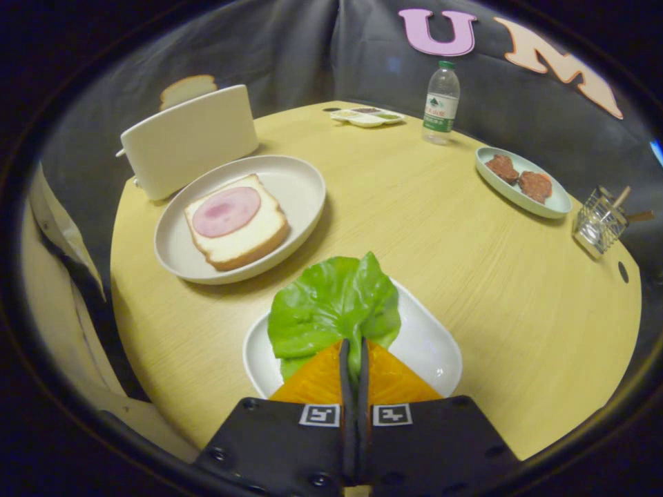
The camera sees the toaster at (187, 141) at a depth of 25.5 cm.
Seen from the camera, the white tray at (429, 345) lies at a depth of 15.1 cm.
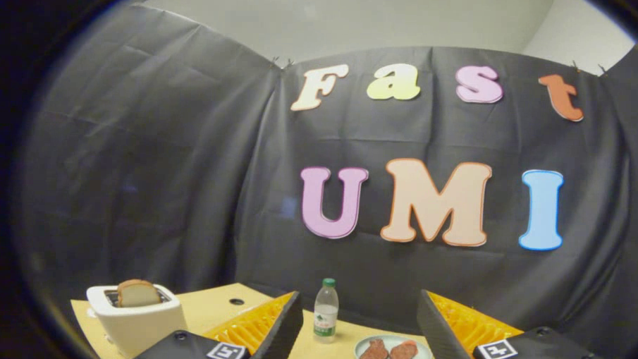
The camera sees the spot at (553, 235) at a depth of 43.1 cm.
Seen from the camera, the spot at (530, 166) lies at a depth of 53.2 cm.
